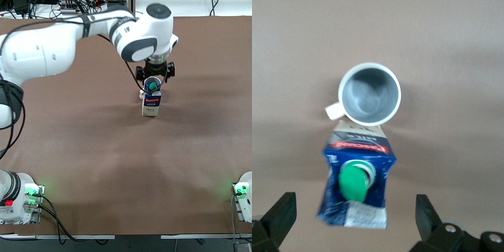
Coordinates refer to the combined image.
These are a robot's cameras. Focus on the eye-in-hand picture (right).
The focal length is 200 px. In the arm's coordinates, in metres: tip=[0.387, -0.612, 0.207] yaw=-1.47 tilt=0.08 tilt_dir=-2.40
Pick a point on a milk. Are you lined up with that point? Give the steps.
Milk: at (357, 184)
Going straight down, the gripper lands at: (356, 194)
Error right in the picture ≈ 0.001 m
Error up in the picture ≈ 0.009 m
Picture right, in the arm's axes = (cos(yaw), sin(yaw)) = (cos(-1.47), sin(-1.47)) = (0.101, -0.995)
Picture up, in the arm's axes = (-sin(yaw), cos(yaw)) = (0.995, 0.101)
Move = error right · picture right + error up · picture up = 0.001 · (0.101, -0.995) + 0.009 · (0.995, 0.101) = (0.009, 0.000) m
Target = tip + move = (0.387, -0.612) + (0.009, 0.000) = (0.396, -0.612) m
Length of the move = √(0.009² + 0.000²) = 0.009 m
Lined up (within 0.02 m)? 0.009 < 0.02, so yes
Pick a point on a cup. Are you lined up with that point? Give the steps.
Cup: at (369, 94)
Going straight down, the gripper lands at: (356, 194)
Error right in the picture ≈ 0.022 m
Error up in the picture ≈ 0.090 m
Picture right, in the arm's axes = (cos(yaw), sin(yaw)) = (cos(-1.47), sin(-1.47)) = (0.101, -0.995)
Picture up, in the arm's axes = (-sin(yaw), cos(yaw)) = (0.995, 0.101)
Move = error right · picture right + error up · picture up = 0.022 · (0.101, -0.995) + 0.090 · (0.995, 0.101) = (0.092, -0.013) m
Target = tip + move = (0.387, -0.612) + (0.092, -0.013) = (0.479, -0.625) m
Length of the move = √(0.092² + (-0.013)²) = 0.093 m
Lined up (within 0.02 m)? 0.093 ≥ 0.02, so no
